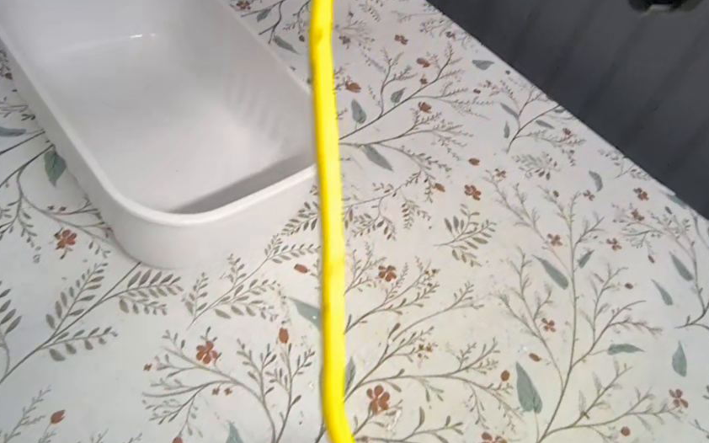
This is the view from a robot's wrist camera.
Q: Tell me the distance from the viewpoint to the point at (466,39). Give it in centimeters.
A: ~66.4cm
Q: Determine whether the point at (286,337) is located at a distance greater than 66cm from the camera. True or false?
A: False
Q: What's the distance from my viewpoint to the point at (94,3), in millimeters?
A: ~441mm
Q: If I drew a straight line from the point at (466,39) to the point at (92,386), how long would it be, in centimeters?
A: ~53.0cm
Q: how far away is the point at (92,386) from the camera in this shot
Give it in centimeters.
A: ~31.2cm
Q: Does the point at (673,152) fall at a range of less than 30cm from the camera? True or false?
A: False
